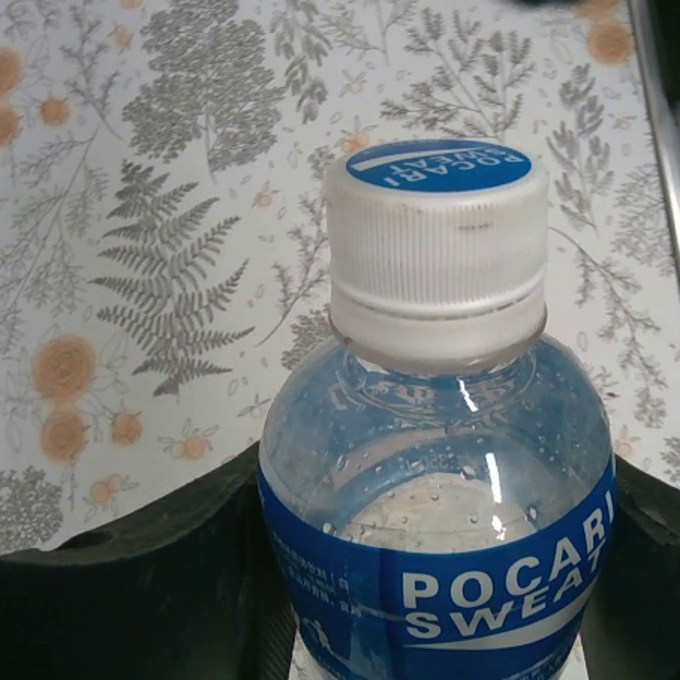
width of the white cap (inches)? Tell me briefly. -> In reality, the white cap is 1.1 in wide.
